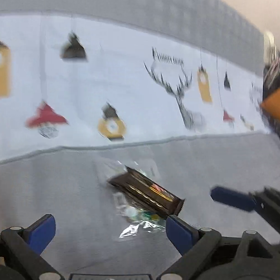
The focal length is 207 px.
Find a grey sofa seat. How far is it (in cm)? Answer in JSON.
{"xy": [50, 183], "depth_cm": 30.8}
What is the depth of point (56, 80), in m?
0.377
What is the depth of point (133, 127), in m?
0.446
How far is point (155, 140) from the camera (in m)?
0.454
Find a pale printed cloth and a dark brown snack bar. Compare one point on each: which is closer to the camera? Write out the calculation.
Pale printed cloth: at (89, 93), depth ≈ 41.0 cm
Dark brown snack bar: at (146, 193), depth ≈ 31.3 cm
Comparison: 31.3 < 41.0
Answer: dark brown snack bar
